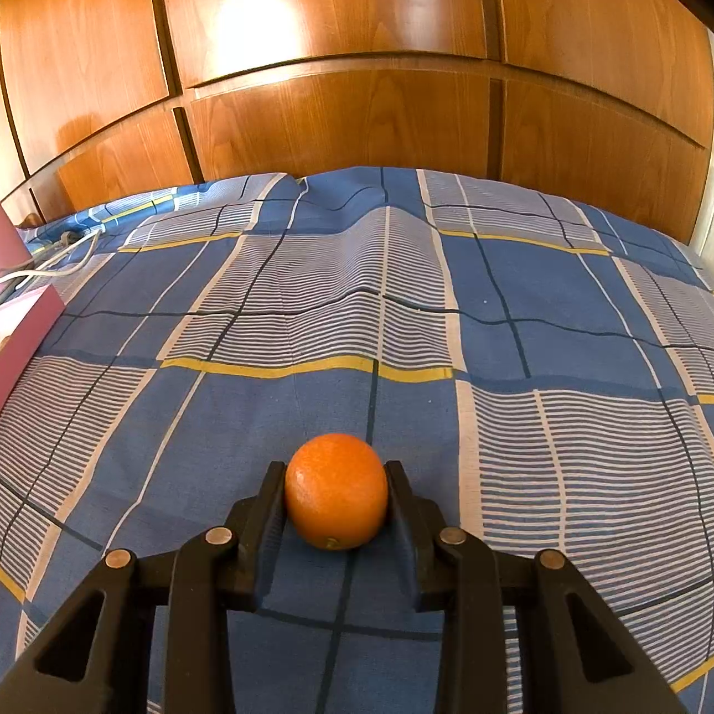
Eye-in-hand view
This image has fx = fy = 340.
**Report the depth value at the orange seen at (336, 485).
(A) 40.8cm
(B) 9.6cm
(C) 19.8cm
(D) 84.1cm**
(B)

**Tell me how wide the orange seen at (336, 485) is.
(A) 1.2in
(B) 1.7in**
(A)

